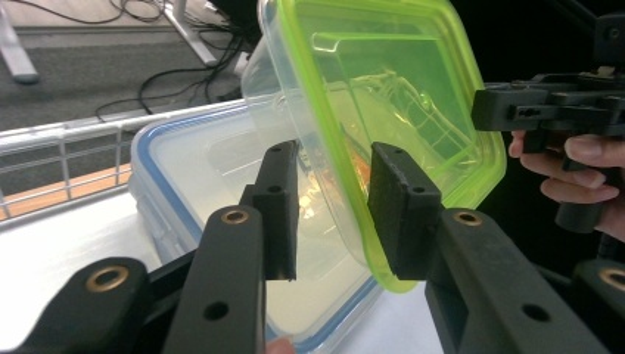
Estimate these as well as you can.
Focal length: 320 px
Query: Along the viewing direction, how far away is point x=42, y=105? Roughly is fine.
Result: Approx. 1104 mm
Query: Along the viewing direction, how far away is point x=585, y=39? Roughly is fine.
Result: Approx. 898 mm
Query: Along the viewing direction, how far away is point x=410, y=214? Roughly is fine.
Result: Approx. 78 mm
